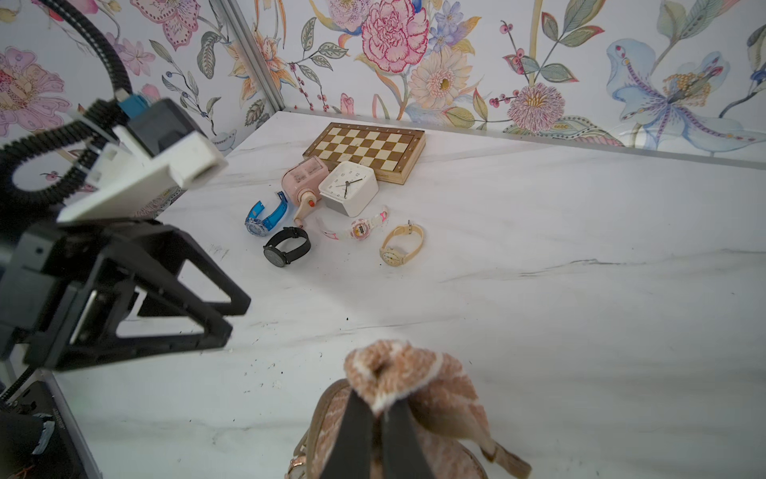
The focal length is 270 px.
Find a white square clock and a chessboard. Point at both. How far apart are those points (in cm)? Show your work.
White square clock: at (349, 185), depth ≈ 48.2 cm
Chessboard: at (384, 148), depth ≈ 53.6 cm
Offset across the image ≈ 10.0 cm
Depth offset = 53.6 − 48.2 = 5.4 cm
Total distance = √(offset across the image² + depth offset²) = √(10.0² + 5.4²) = 11.4 cm
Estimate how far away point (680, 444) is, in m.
0.23
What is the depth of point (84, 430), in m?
0.36
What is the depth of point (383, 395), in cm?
7.3
